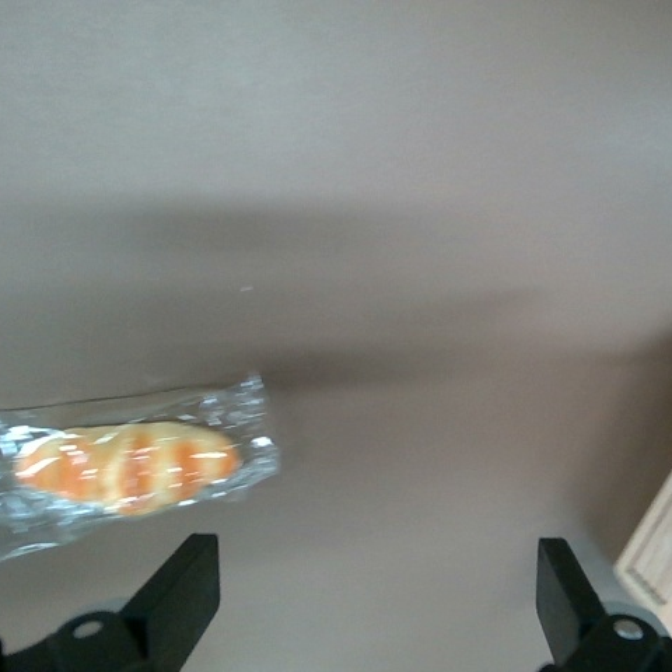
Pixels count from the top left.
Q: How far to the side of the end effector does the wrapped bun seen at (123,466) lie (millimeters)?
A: Left 188 millimeters
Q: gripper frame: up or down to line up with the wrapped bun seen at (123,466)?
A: Down
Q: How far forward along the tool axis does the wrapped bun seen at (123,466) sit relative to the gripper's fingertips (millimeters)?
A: 204 millimeters
